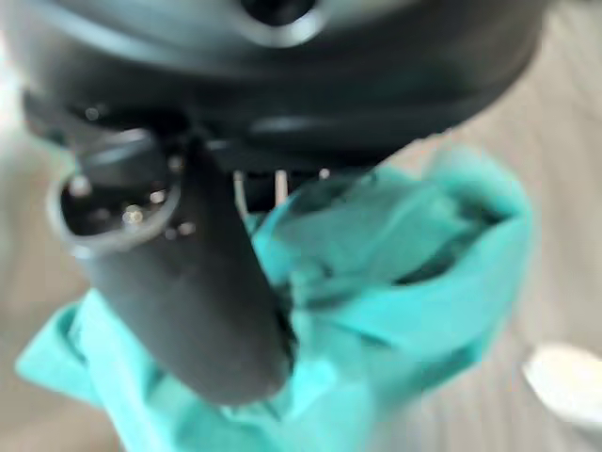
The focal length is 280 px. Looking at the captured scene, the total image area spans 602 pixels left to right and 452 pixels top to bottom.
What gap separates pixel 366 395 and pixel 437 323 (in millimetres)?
37

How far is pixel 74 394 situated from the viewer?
113 mm

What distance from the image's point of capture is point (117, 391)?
0.318 ft

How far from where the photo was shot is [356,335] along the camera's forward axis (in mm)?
100

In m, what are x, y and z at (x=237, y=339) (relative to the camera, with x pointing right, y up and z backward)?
(-0.015, -0.025, -0.069)

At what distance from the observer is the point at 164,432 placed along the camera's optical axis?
94 mm

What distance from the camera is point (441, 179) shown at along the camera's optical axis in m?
0.114

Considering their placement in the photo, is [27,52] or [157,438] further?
[157,438]

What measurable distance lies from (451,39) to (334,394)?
10.5cm

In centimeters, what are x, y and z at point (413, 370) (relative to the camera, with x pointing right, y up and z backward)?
(4.5, -5.3, -11.2)

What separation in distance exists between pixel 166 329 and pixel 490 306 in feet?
0.377

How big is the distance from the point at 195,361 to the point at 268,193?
88 mm

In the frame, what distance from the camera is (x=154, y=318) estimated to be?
0.060 meters

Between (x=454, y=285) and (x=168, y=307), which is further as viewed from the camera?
(x=454, y=285)

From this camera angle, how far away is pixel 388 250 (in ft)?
0.333

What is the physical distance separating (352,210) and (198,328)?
0.219 ft

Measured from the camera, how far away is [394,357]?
0.355 feet

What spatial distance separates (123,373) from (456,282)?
11.8 cm

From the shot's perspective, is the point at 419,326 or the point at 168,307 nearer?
the point at 168,307

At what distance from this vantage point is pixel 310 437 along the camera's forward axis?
107 millimetres

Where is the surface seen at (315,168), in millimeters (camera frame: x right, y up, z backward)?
(4, 18, -75)
